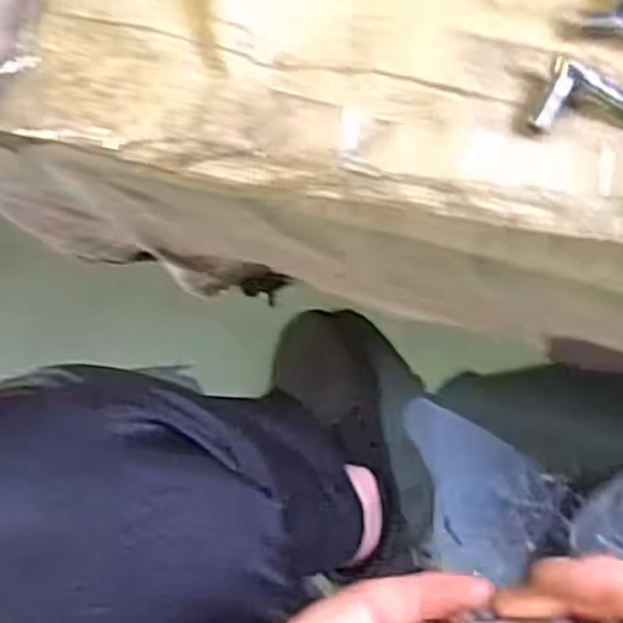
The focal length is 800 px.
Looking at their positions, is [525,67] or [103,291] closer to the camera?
[525,67]

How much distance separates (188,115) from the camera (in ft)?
1.38

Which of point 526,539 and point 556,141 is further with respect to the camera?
point 526,539

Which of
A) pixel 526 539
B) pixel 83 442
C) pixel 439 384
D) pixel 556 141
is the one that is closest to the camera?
pixel 83 442

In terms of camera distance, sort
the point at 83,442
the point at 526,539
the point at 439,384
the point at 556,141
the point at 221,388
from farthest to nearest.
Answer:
the point at 221,388 → the point at 439,384 → the point at 526,539 → the point at 556,141 → the point at 83,442

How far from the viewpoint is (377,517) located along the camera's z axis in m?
0.57

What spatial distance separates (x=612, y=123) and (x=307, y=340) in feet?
1.19

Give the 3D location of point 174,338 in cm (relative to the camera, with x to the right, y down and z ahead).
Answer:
(-12.7, 2.9, 77.8)

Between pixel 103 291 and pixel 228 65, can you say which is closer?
pixel 228 65

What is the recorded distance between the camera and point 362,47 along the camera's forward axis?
0.42 metres

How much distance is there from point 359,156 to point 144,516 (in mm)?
202

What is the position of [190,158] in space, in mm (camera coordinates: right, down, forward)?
(-59, -75, 422)

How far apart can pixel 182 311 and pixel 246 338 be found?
6.7cm

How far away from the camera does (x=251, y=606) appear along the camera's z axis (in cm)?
31.5

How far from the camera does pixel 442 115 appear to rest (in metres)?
0.40

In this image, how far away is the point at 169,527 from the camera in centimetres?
29.6

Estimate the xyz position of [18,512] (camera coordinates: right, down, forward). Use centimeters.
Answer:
(-9.8, 6.9, 27.6)

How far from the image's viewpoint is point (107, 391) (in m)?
0.32

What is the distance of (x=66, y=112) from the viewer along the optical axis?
438 millimetres

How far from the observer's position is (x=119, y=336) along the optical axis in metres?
0.80

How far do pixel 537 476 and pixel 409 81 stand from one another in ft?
1.17

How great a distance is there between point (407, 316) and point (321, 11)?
0.28 m

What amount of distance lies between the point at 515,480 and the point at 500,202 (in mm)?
320
